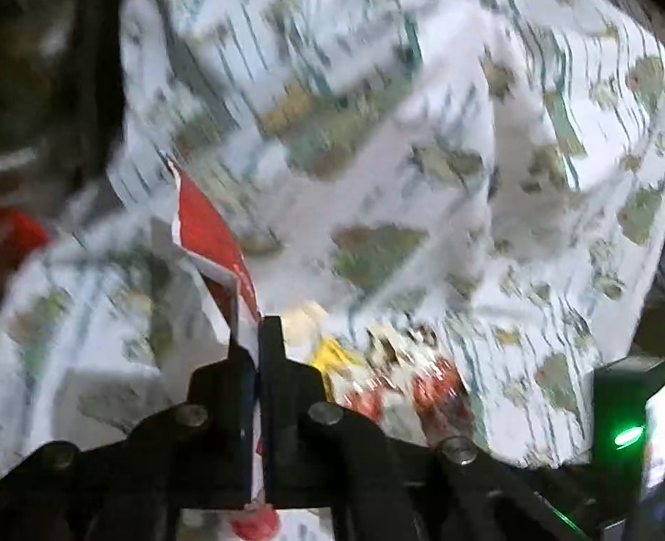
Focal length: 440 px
1. Is pixel (290, 461) further away from the camera than pixel (92, 291)? Return JSON.
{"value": false}
2. Give me the direct distance from pixel (92, 291) to pixel (226, 76). Report lengths in centimetres. Round it. Return JSON.
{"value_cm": 21}
3. Does pixel (257, 327) appear closer to the camera than pixel (401, 213) in this picture? Return JSON.
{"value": true}
4. How far off is pixel (168, 140) from whoever took this picture, in centimetres? Round it. Return JSON.
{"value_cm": 32}
5. Can you tell how far pixel (226, 76) is from the camera, in centimetres? Round it. Return JSON.
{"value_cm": 33}
6. Report the depth value at pixel (474, 265). Report lengths in centimetres. Round it. Return JSON.
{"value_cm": 36}
